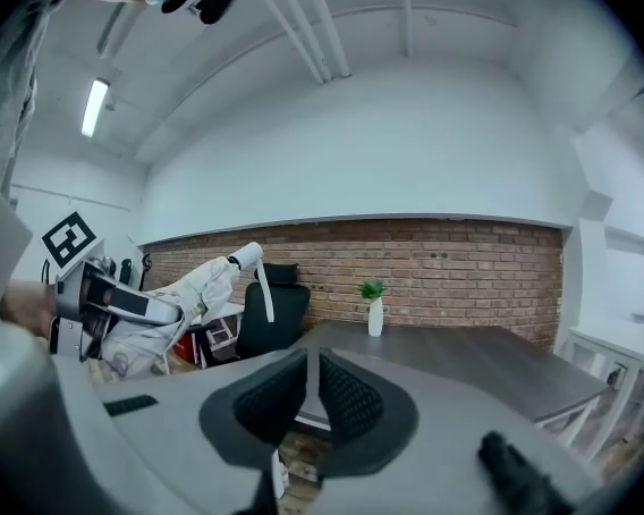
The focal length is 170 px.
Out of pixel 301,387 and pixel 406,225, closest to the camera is pixel 301,387.
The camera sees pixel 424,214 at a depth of 91.0 cm.
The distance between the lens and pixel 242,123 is 146.1 cm.
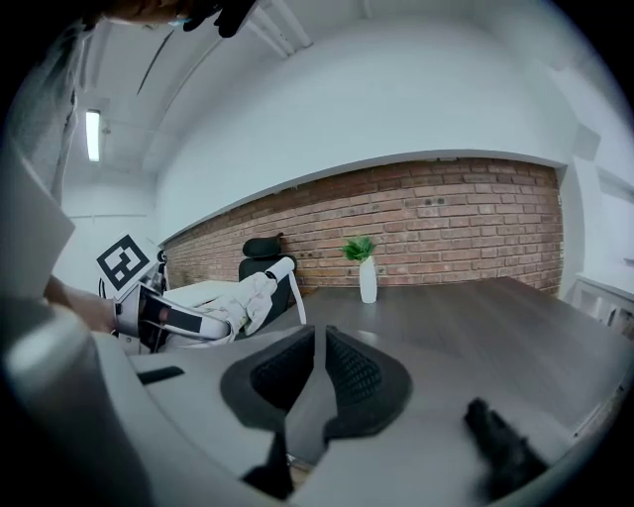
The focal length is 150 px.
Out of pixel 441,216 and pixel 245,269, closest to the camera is pixel 441,216.
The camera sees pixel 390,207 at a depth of 75.0 cm.
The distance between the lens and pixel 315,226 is 93.9 cm.
